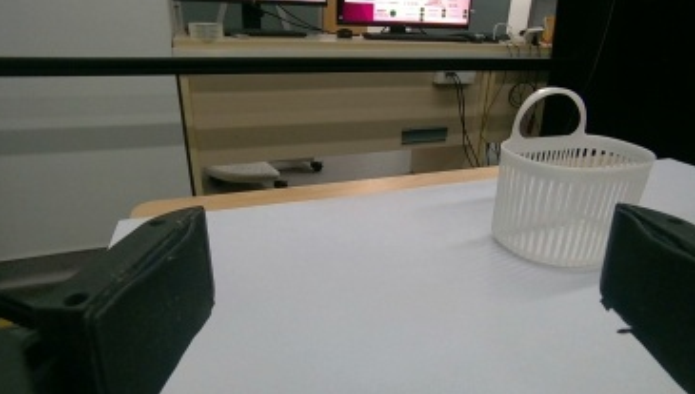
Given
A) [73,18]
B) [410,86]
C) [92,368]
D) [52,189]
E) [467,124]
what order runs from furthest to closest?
[467,124]
[410,86]
[52,189]
[73,18]
[92,368]

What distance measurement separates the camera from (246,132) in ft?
4.796

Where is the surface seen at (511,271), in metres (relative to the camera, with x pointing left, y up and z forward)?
(-0.141, -0.064, 0.350)

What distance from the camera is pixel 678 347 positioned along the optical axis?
0.232 feet

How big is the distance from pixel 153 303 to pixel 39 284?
1683mm

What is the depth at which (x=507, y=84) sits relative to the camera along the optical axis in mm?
1684

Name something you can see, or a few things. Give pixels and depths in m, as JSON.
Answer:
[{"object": "basket", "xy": [568, 200], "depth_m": 0.322}]

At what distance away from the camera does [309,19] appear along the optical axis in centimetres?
185.6

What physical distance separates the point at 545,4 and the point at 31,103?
16.009ft

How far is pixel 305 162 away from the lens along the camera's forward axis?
2352 millimetres

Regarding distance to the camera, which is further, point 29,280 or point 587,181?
point 29,280

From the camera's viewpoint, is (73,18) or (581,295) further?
(73,18)

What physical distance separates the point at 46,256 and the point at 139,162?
44.4cm

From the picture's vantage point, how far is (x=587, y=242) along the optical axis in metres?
0.337

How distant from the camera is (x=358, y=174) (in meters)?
2.262

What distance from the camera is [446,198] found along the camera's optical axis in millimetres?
494

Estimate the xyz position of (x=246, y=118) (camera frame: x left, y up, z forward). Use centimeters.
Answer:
(34.7, 27.0, 144.2)

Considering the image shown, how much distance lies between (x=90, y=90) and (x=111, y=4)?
0.253 m
